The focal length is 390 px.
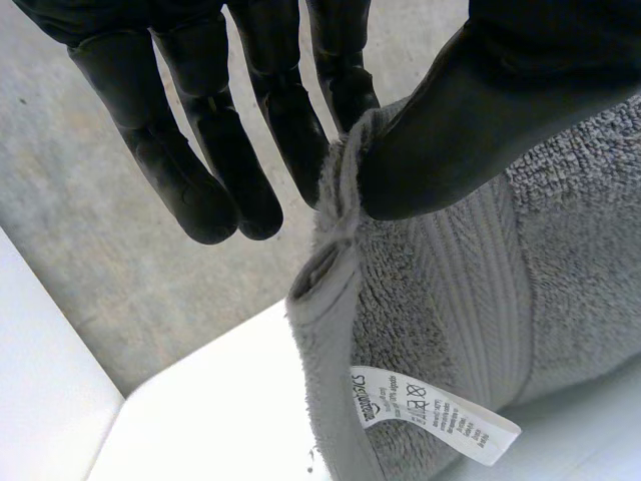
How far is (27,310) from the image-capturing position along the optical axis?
0.542 metres

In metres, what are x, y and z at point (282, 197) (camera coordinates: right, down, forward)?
(-0.067, -0.080, 0.686)

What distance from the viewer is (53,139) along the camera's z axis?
1.934ft

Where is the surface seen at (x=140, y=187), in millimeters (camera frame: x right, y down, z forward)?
(-290, -90, 628)

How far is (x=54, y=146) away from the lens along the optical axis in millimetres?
591

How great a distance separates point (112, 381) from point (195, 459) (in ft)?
1.006

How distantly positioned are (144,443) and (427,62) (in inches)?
29.92

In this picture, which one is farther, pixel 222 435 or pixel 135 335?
pixel 135 335

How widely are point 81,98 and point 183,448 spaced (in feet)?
1.707

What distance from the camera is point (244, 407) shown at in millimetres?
471

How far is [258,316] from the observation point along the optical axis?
685mm

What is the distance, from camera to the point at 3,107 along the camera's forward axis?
0.569 metres

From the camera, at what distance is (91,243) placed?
2.029ft

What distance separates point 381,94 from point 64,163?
1.753ft

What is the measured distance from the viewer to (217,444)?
431mm

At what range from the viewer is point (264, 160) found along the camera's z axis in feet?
2.205

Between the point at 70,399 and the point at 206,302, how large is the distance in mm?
233

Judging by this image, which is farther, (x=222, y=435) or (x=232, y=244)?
(x=232, y=244)

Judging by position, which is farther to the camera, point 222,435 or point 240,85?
point 240,85

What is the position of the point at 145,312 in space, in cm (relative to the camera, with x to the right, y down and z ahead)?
(-29.2, 11.4, 65.0)

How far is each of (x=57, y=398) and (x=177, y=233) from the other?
0.922ft
